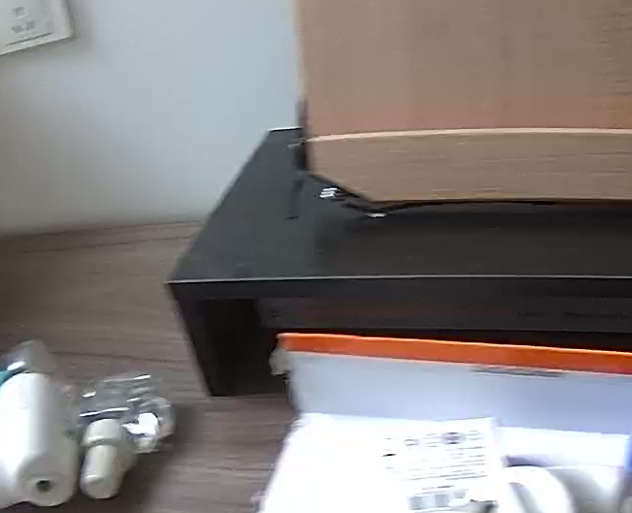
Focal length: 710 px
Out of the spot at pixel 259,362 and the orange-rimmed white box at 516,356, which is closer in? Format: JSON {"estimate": "orange-rimmed white box at 516,356"}
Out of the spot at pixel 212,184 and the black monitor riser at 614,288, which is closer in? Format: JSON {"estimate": "black monitor riser at 614,288"}
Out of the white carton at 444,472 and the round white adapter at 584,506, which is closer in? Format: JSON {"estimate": "round white adapter"}
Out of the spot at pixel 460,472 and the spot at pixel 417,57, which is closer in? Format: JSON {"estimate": "spot at pixel 460,472"}
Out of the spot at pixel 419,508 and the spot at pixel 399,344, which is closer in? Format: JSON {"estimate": "spot at pixel 419,508"}
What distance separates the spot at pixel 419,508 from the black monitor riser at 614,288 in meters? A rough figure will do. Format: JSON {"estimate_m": 0.13}
